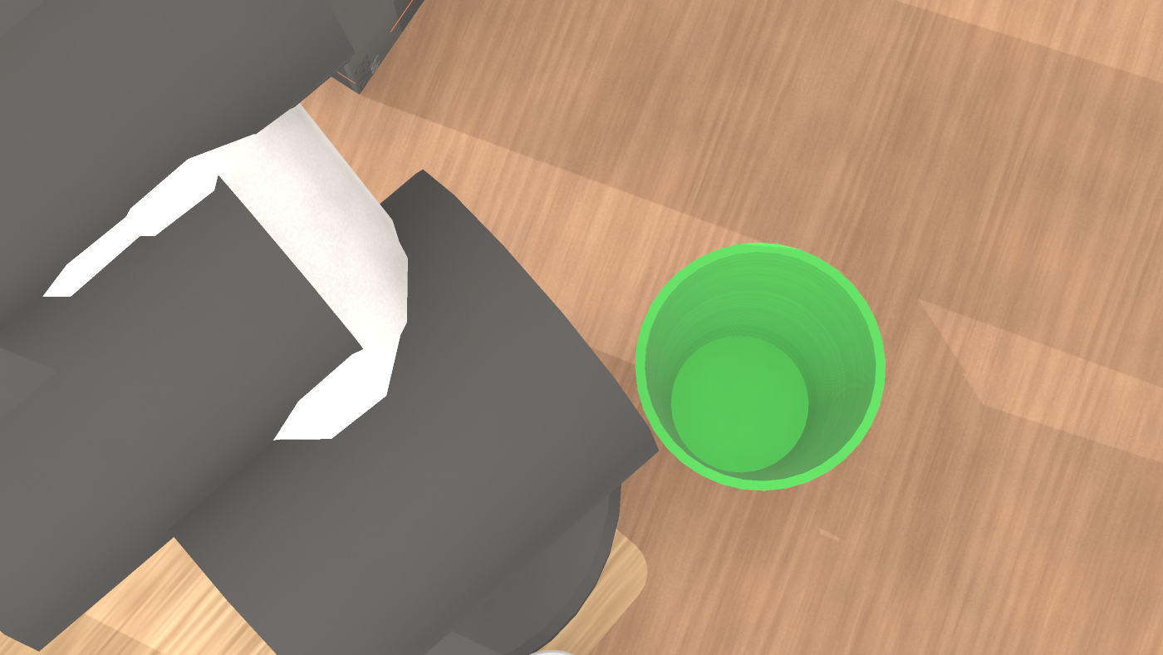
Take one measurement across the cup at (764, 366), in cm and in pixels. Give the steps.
Actual size ≈ 7.7 cm
Opposite edges: (635, 366), (885, 366)
Size in the image = 885 - 635 = 250 px
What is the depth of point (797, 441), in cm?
80.1
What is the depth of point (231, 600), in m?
0.588
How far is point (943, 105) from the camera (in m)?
0.826
